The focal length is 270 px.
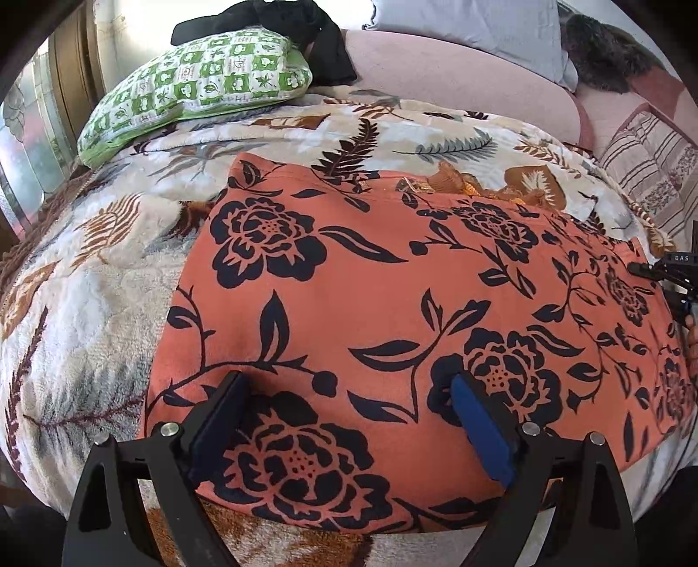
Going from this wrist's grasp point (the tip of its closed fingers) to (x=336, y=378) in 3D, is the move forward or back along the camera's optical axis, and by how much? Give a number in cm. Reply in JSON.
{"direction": "back", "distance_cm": 2.0}

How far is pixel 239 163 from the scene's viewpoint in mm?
186

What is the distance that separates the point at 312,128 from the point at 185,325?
0.338 meters

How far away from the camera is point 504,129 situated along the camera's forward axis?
0.410 m

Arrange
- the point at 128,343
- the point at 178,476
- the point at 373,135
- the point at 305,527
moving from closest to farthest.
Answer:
the point at 178,476
the point at 305,527
the point at 128,343
the point at 373,135

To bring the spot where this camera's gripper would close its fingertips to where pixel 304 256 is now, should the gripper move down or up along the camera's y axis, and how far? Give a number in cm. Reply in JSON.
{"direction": "up", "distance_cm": 5.8}

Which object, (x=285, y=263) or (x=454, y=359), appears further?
(x=285, y=263)

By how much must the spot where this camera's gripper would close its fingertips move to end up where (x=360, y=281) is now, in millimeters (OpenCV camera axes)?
(6, -45, 5)

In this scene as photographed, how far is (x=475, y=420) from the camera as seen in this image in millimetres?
81

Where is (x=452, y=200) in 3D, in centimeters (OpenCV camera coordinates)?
(9.0, -8.6, 20.7)

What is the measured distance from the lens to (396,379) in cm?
11.0

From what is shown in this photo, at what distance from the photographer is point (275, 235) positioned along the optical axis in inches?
5.84

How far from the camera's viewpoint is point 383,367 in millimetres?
113

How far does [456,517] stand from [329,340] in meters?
0.099

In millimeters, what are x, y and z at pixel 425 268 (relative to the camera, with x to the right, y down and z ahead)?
(43, -18, 144)

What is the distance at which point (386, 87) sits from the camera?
42.9cm

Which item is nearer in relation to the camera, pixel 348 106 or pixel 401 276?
pixel 401 276

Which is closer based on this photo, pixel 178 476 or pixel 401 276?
pixel 178 476

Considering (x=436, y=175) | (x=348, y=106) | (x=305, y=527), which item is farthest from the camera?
(x=348, y=106)

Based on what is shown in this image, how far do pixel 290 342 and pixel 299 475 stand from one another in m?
0.058

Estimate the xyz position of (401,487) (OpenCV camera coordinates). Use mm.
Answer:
(21, 73, 85)

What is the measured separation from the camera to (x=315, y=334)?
120mm

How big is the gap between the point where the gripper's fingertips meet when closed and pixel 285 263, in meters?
0.064

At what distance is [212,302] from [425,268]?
11.6 cm

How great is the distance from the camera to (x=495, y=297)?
0.136 m

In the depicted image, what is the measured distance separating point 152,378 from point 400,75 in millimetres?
635

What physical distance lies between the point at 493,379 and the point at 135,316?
223mm
